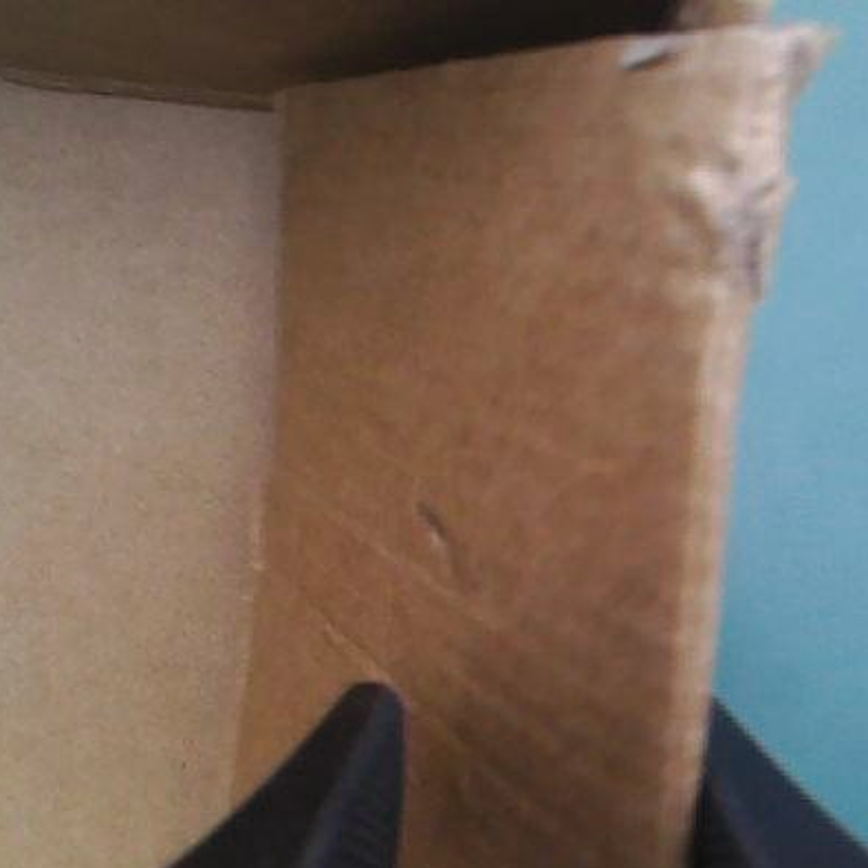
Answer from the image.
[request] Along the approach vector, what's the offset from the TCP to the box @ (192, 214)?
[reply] 4.9 inches along the approach axis.
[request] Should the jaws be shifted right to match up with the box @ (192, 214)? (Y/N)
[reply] N
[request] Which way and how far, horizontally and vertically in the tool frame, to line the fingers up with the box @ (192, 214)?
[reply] It's 2.6 inches left and 1.8 inches up in the gripper's frame.
